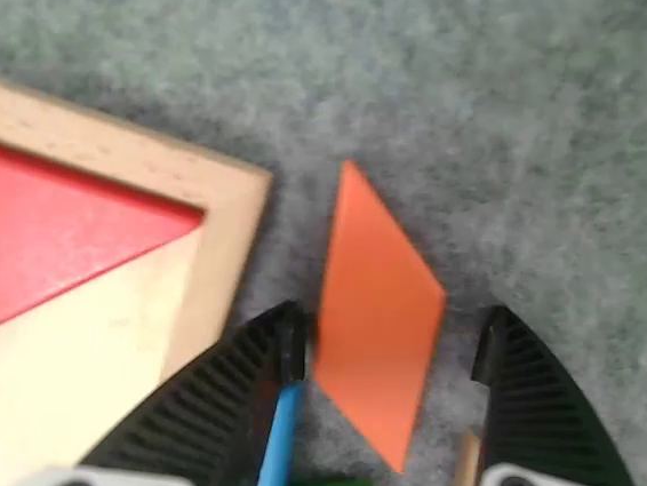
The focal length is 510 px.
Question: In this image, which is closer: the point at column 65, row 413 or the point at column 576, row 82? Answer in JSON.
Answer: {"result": "point at column 576, row 82"}

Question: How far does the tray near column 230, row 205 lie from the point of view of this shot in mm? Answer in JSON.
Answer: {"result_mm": 106}

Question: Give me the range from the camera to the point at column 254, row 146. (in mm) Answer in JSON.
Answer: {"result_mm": 107}

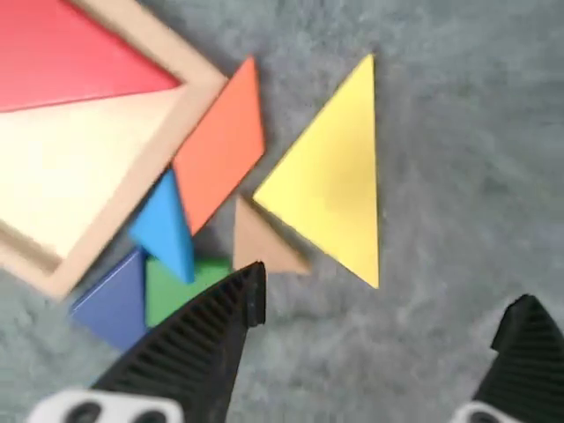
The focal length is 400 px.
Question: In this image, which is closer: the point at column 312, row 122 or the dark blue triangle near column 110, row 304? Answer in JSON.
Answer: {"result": "point at column 312, row 122"}

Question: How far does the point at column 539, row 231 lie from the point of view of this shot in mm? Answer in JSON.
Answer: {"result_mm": 173}

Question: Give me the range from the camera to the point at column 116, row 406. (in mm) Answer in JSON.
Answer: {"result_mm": 72}

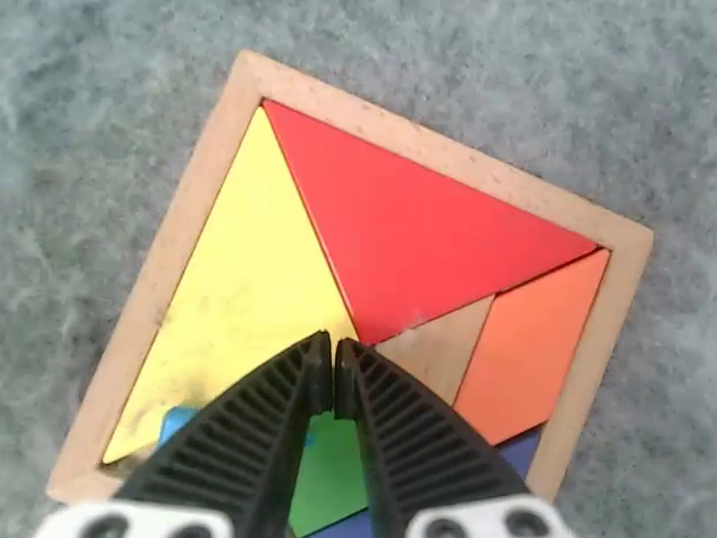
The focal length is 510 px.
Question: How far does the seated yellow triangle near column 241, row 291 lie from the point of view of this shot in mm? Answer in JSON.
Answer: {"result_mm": 139}

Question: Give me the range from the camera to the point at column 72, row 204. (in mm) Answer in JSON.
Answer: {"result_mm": 143}

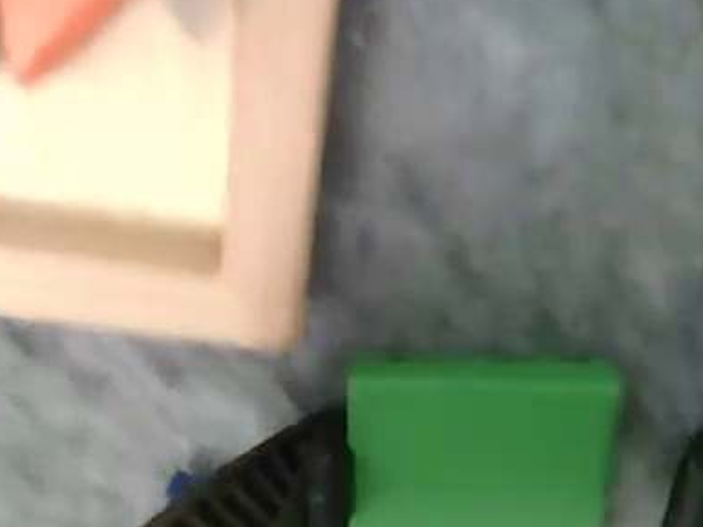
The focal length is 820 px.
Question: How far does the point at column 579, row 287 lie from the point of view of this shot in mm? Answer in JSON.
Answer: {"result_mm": 106}

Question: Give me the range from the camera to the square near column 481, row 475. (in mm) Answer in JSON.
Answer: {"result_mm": 112}

